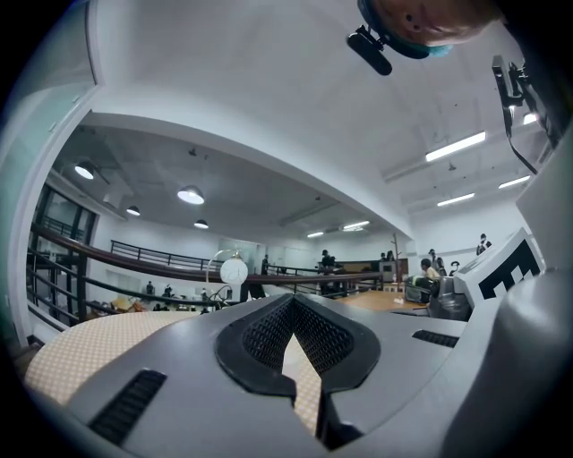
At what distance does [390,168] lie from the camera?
2.988 m

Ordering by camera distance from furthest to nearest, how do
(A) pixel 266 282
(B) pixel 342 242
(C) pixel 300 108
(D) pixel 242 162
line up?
(B) pixel 342 242 → (D) pixel 242 162 → (C) pixel 300 108 → (A) pixel 266 282

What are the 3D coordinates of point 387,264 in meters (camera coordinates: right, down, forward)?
(2.166, 0.808, 2.531)

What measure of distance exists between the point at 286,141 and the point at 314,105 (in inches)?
49.49

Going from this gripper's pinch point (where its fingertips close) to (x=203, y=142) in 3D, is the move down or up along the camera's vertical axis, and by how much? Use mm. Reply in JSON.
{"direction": "up", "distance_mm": 878}

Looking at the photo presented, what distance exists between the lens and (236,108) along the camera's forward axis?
3.922 feet

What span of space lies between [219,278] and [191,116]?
1.468 metres

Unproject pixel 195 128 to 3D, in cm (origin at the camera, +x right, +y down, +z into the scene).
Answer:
(-82.1, -88.3, 90.1)

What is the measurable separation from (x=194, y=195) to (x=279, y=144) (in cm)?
179.8

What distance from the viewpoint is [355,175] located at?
2257 mm

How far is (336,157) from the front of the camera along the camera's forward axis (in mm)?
2011

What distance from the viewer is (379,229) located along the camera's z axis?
510.4 cm

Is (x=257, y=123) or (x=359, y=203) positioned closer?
(x=257, y=123)

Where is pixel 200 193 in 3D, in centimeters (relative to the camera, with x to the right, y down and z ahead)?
(-161.7, -63.1, 222.4)

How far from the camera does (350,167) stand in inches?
87.29

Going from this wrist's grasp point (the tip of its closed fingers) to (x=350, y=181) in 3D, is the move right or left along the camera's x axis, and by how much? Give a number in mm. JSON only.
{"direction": "right", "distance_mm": 1027}

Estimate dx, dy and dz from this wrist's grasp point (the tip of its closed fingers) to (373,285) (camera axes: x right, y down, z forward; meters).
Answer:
(1.629, 1.065, 2.117)

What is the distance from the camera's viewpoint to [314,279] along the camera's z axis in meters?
1.318

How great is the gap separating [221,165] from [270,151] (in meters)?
2.185

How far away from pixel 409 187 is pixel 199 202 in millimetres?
5680

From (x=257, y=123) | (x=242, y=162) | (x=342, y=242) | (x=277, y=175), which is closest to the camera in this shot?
(x=257, y=123)

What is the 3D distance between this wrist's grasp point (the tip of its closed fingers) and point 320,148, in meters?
2.190

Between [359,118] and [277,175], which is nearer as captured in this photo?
[359,118]

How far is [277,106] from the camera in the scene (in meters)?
1.541

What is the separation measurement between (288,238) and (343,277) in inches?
186.45

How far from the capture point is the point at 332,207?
14.961 ft

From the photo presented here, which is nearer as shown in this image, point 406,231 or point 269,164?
point 269,164
